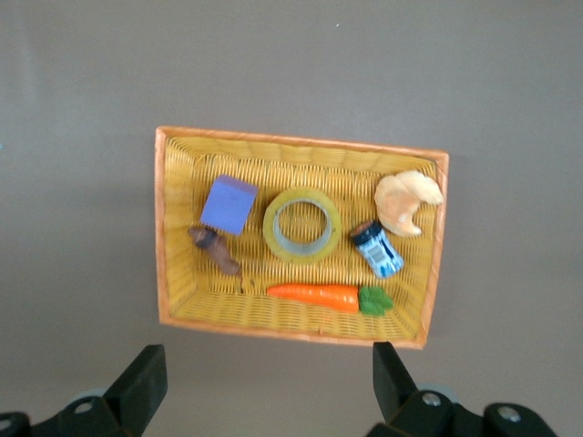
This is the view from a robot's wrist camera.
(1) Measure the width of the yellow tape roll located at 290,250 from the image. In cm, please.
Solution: Approximately 11.0 cm.
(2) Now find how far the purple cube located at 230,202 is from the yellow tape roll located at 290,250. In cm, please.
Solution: I'd say 11.4 cm.
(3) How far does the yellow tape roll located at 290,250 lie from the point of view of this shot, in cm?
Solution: That's 51.8 cm.
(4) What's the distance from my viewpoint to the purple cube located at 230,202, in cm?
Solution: I'd say 47.6 cm.
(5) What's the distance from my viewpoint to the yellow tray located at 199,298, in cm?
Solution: About 54.6 cm.
